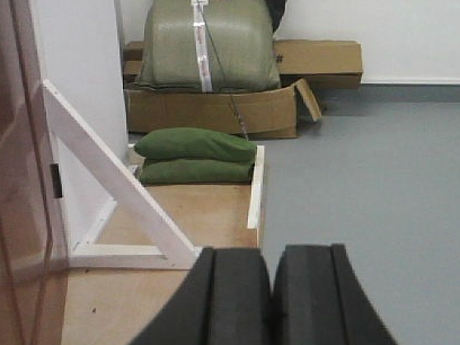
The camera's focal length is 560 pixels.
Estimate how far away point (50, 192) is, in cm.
143.6
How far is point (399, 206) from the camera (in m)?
2.05
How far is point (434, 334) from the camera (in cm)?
144.3
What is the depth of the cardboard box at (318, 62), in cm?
281.2
